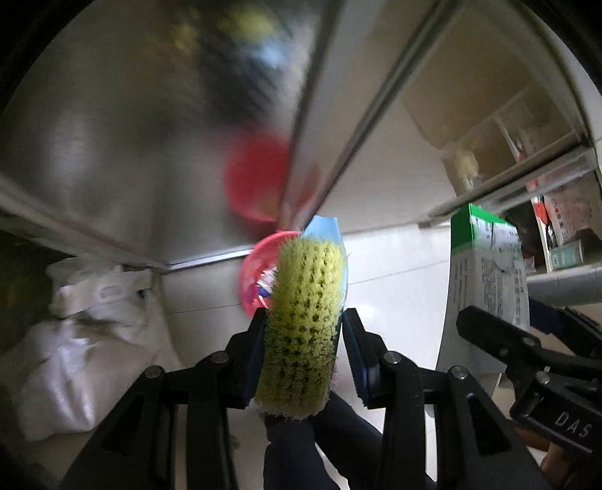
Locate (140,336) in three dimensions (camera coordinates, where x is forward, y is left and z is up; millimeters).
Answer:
(442, 414, -210)

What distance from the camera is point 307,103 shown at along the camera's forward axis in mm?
145

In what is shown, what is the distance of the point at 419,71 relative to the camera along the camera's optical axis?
0.363ft

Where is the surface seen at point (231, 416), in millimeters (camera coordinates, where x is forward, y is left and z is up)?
(580, 235, -528)

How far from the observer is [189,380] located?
2.47 inches

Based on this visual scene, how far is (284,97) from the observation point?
134mm

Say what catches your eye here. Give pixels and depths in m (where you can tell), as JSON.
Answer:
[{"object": "full white sack", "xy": [76, 339]}, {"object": "scrub brush", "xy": [303, 324], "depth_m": 0.093}, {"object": "pink bin", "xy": [256, 278]}, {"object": "box", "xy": [485, 275], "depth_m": 0.092}]

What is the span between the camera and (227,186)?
0.830ft

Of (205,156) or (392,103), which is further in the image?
(205,156)

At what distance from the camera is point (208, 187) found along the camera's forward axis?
0.243 m

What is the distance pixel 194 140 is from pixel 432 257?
0.892m

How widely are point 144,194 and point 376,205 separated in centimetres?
42.8

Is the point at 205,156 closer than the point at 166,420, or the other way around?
the point at 166,420

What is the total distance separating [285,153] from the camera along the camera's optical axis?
0.692 ft

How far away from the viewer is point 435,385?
0.192 feet

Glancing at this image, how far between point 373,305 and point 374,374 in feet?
2.311

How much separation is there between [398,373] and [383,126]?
8.21 inches

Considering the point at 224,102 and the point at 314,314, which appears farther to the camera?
the point at 224,102
